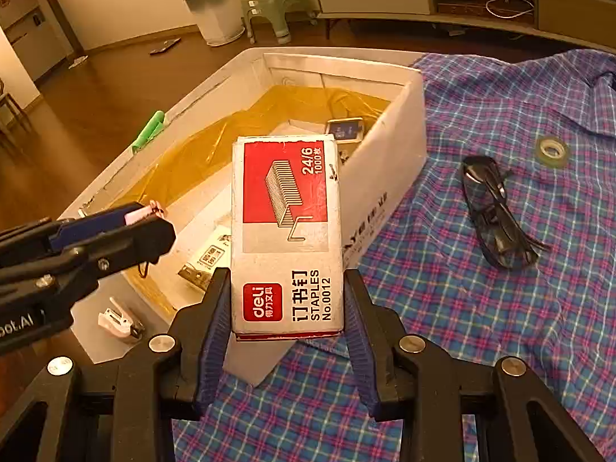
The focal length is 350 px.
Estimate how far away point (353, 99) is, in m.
0.393
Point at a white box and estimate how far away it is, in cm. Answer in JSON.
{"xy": [287, 239], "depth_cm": 11.4}
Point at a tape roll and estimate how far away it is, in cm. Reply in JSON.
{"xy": [551, 150], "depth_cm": 32.9}
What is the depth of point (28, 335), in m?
0.087
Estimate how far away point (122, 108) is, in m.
2.151
